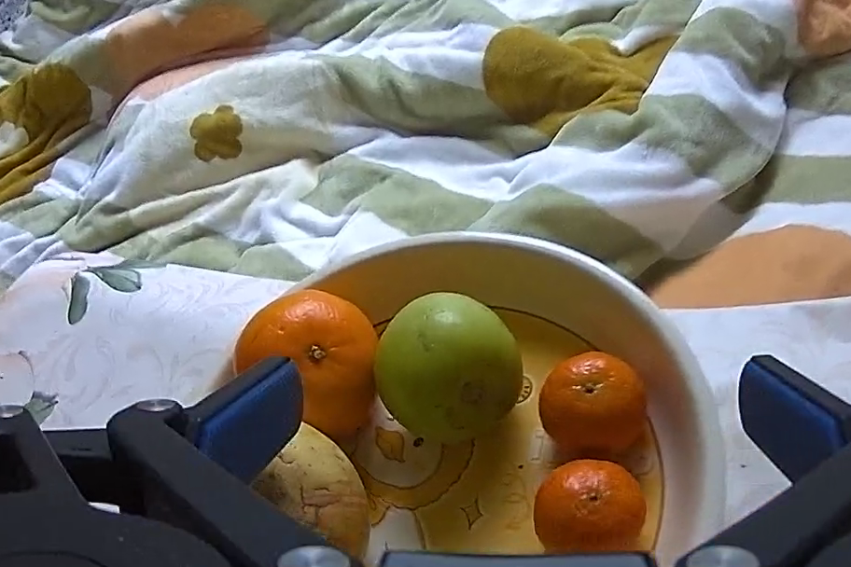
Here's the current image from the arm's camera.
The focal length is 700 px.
Q: What's the grasp width for the large green apple near (446, 355)?
A: 5.1 centimetres
Q: Guess how far the fruit bowl near (440, 498) is from the lens.
A: 23.3 centimetres
